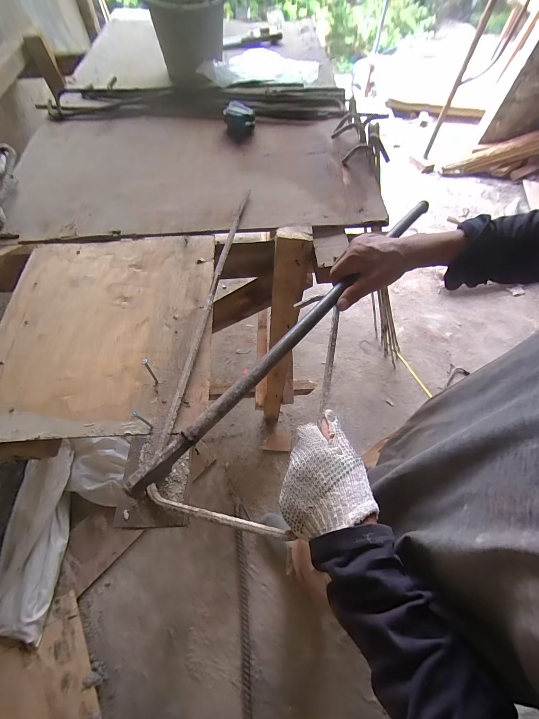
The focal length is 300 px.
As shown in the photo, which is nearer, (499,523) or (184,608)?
(499,523)

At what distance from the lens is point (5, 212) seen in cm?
56.3

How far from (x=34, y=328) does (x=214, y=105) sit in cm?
72.7

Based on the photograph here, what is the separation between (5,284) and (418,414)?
849 mm

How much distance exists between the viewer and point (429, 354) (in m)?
1.529

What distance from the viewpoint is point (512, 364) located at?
0.834 ft

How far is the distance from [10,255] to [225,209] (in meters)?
0.448

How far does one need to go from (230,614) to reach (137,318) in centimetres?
110.6

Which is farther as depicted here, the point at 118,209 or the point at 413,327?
the point at 413,327

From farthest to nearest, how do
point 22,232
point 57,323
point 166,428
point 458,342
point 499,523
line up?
point 458,342
point 22,232
point 57,323
point 166,428
point 499,523

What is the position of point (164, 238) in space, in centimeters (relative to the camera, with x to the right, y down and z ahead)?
(-19.9, -22.9, 56.2)

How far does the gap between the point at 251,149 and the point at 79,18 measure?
1776 mm

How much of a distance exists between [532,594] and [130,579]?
1314mm

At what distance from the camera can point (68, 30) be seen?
1461mm

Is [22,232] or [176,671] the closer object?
[22,232]

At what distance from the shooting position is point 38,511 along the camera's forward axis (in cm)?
106.9

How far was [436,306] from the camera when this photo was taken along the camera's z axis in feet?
5.486

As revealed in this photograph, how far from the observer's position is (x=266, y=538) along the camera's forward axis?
1152mm

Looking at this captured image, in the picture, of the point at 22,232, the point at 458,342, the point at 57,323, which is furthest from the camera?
the point at 458,342

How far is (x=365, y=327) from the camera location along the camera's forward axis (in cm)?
159.2

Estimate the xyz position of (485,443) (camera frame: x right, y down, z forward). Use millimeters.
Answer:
(161, 63, 221)

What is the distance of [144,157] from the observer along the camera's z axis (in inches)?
26.58

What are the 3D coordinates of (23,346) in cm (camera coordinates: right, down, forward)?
(-37.2, -1.9, 44.8)
